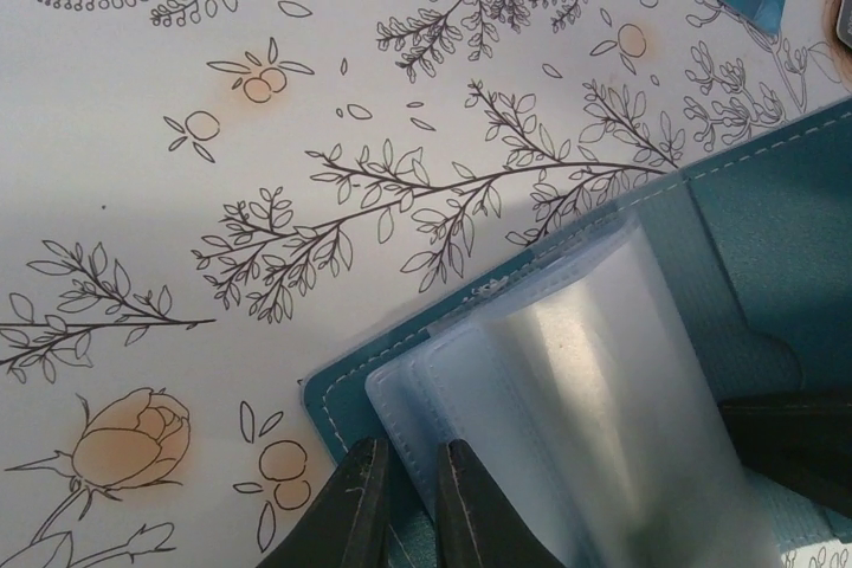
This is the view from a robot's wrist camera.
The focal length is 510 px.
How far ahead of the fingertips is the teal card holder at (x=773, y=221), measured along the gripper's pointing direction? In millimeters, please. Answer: 34 millimeters
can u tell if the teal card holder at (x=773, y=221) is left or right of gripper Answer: right
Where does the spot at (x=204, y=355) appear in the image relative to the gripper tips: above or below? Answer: above
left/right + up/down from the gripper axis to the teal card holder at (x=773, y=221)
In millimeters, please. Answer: right by 77 millimeters / up by 37 millimeters
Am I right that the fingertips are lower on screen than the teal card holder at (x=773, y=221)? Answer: yes
